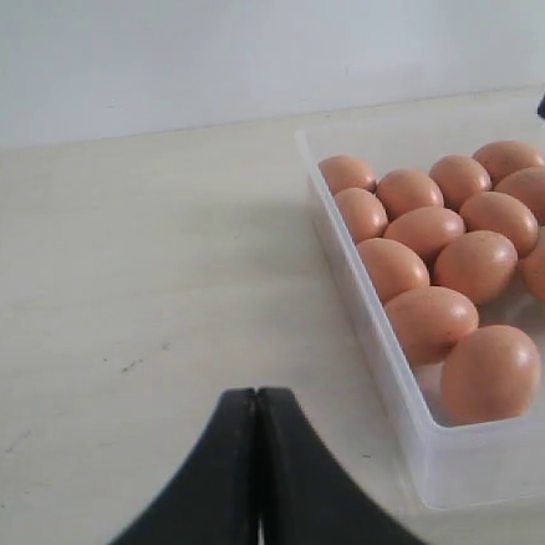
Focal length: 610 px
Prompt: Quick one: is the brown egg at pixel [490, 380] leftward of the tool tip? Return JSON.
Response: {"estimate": false}

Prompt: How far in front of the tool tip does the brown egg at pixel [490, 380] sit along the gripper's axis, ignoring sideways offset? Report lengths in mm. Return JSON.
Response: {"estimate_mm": 152}

